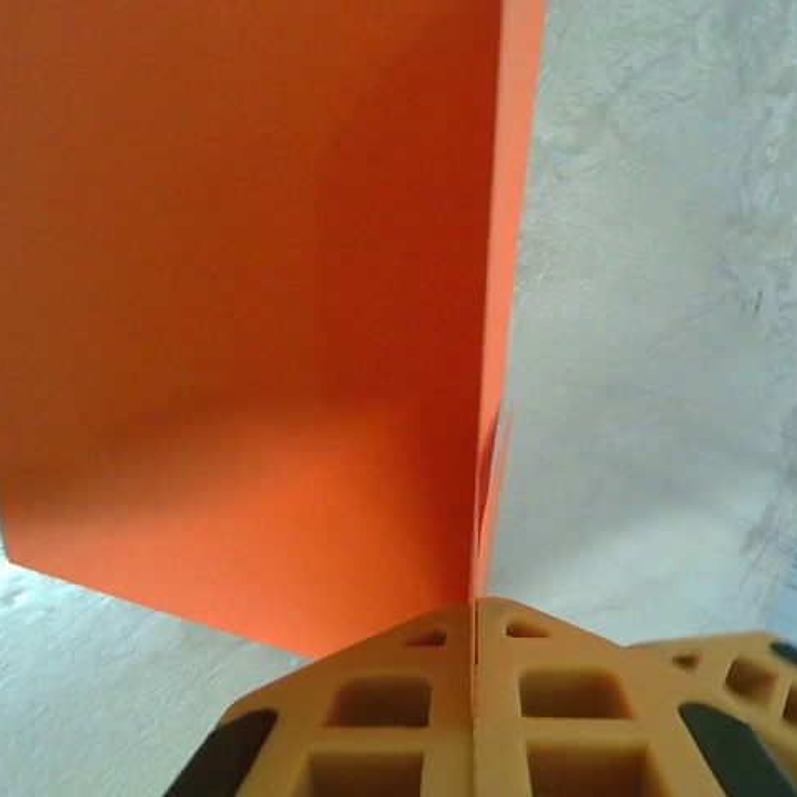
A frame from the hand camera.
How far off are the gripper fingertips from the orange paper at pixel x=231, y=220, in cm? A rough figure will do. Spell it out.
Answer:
seven centimetres
